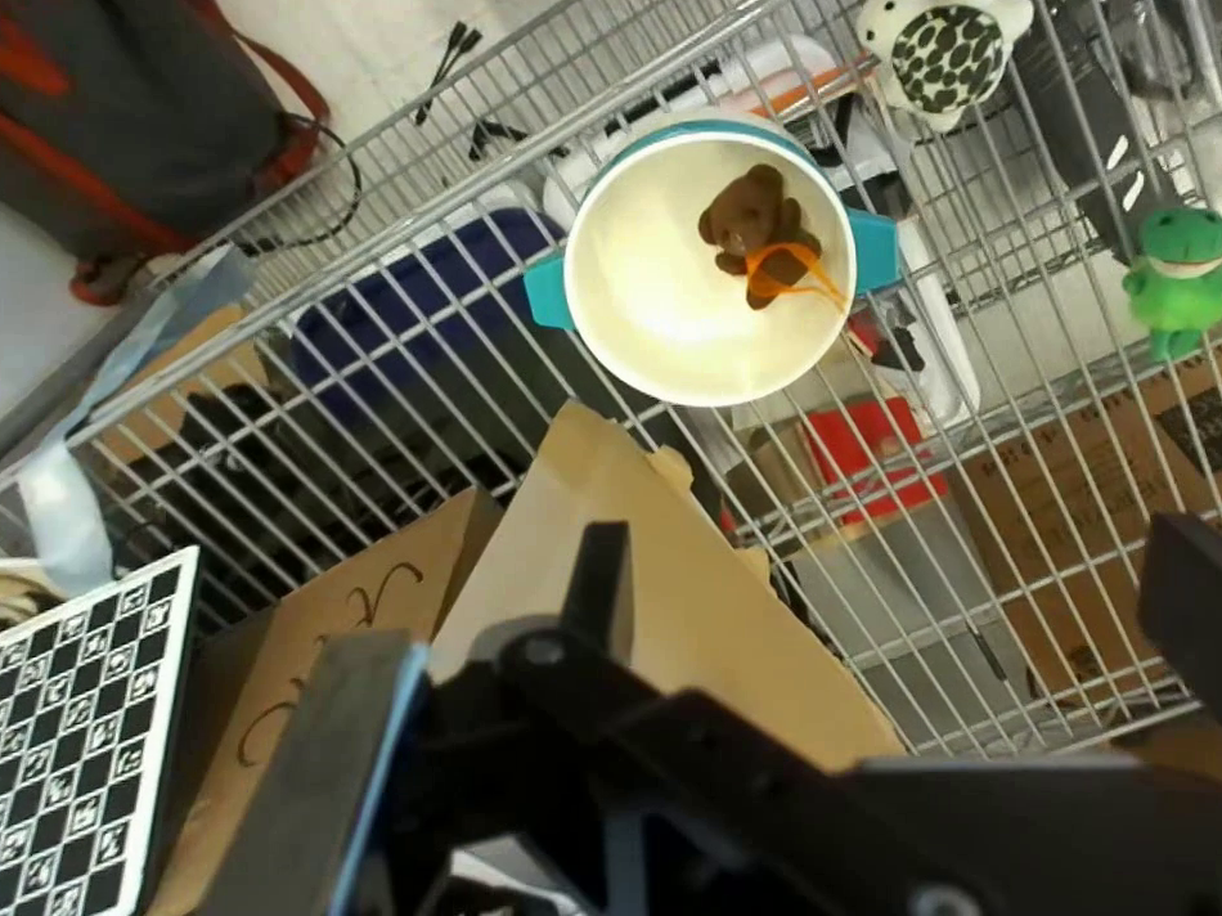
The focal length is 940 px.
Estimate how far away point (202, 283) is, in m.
0.656
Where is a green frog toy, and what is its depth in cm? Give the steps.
Location: (1178, 278)
Edge pixels: (1174, 209), (1182, 357)
Apparent span = sqrt((1182 - 1174)^2 + (357 - 209)^2) = 148 px
Actual span ≈ 7.2 cm
Depth = focal length * actual span / apparent span = 940 * 7.2 / 148 = 45.7 cm
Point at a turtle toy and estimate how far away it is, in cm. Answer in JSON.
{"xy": [942, 61], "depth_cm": 38.3}
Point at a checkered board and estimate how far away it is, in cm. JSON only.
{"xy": [46, 735], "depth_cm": 48.2}
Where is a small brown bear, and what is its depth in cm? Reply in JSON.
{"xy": [753, 220], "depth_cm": 41.5}
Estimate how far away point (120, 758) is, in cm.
45.6
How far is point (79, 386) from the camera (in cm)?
95.7
